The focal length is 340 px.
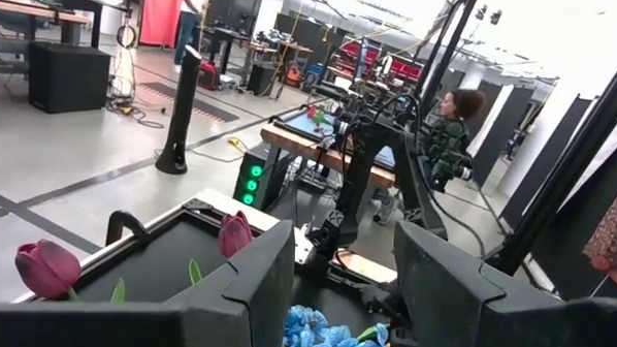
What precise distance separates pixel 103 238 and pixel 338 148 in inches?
57.92

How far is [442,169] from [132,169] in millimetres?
2355

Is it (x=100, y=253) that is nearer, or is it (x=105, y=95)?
(x=100, y=253)

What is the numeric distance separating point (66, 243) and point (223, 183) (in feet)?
4.41

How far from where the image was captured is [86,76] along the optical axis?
10.821 ft

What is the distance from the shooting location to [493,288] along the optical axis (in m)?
0.06

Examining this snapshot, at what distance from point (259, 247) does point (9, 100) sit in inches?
164.24

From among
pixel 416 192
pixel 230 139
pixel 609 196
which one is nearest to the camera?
pixel 416 192

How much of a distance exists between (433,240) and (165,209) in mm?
2558

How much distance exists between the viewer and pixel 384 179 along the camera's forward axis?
1772 mm

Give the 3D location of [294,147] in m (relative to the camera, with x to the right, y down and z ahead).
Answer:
(-0.077, -0.147, 1.892)

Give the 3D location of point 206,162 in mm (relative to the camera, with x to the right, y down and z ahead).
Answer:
(-990, -105, 3298)

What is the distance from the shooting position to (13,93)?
329.4 cm

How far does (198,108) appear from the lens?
4.75m

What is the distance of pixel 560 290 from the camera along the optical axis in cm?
270.2

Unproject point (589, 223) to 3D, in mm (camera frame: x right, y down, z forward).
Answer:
(2358, 420, 2695)

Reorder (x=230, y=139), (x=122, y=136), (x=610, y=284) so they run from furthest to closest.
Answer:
(x=230, y=139) → (x=122, y=136) → (x=610, y=284)

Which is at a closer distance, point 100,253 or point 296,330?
point 296,330

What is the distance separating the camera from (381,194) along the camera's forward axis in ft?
10.78

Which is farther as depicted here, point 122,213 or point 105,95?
point 105,95

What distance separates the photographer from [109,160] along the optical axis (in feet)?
9.08

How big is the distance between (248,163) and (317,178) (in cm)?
74.8

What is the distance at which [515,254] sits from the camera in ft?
2.19
